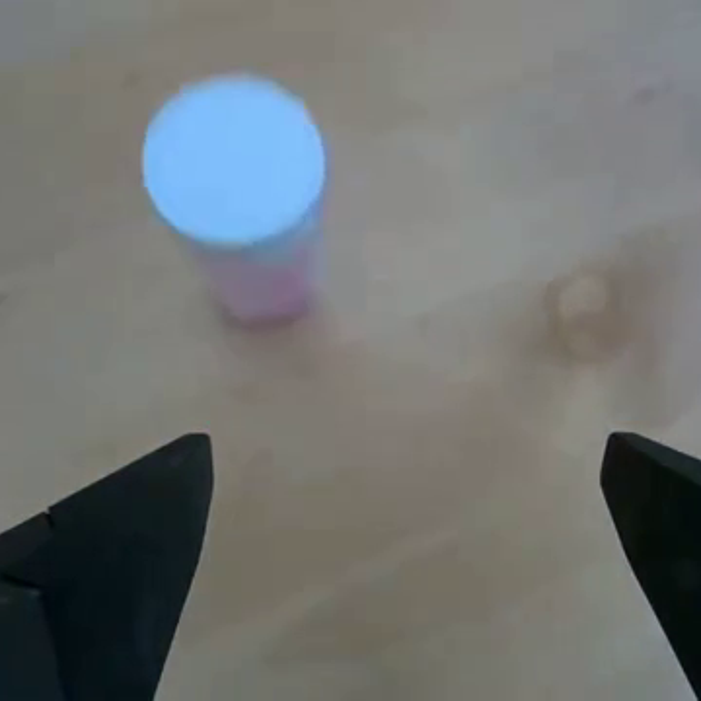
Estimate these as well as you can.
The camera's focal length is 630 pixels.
Query: Relative to the gripper, where exactly is the pink bottle at column 232, row 162: left/right, above/below, ahead/behind?
Result: Left: 2.6 cm, then up: 5.1 cm, then forward: 0.0 cm.
